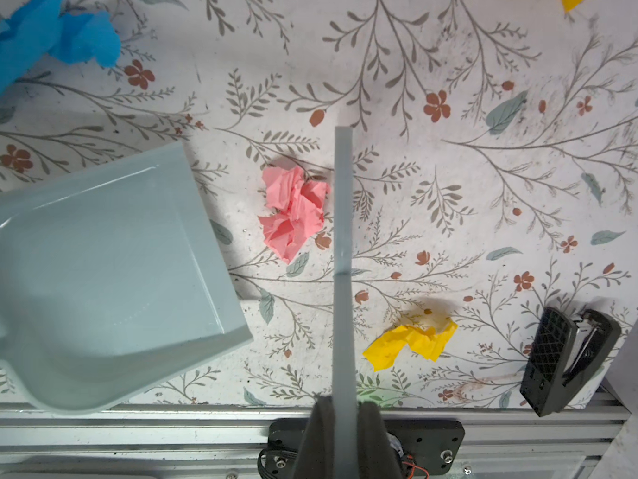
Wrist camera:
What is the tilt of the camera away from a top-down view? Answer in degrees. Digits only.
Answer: 23
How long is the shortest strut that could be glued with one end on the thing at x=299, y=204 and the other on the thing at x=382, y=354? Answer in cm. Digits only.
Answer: 10.1
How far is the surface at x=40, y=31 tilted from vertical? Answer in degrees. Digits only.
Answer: 69
